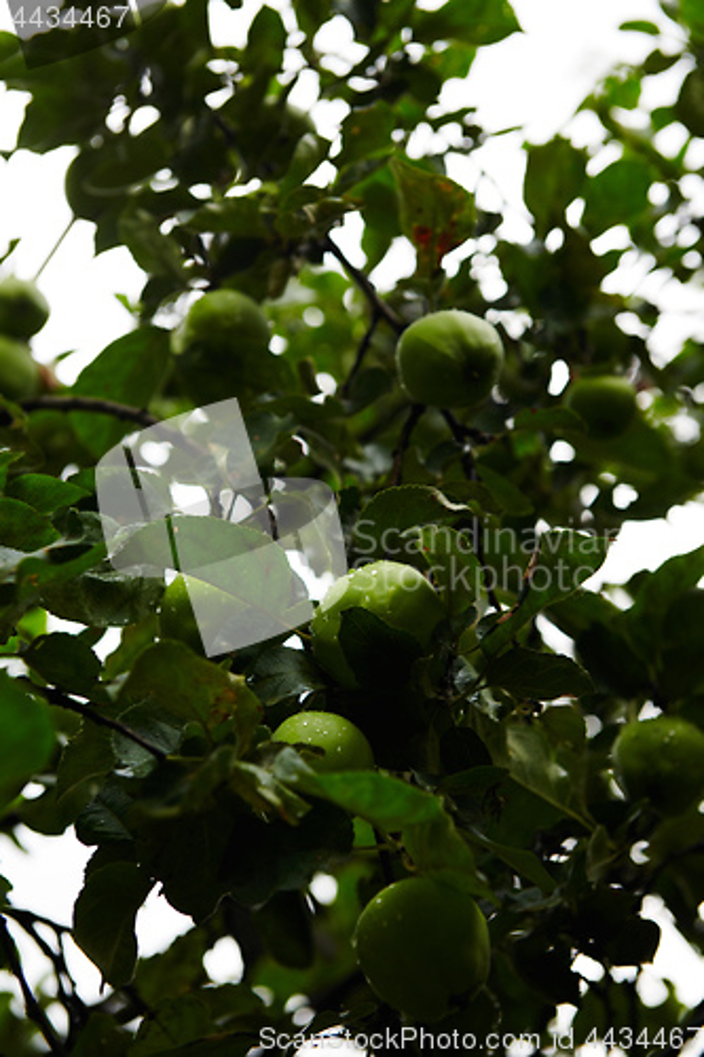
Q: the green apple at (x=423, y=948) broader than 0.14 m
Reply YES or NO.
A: NO.
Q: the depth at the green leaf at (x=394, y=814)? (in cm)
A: 66.1 cm.
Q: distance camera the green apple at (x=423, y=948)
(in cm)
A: 75.0 cm.
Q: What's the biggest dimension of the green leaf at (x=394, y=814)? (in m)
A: 0.106 m.
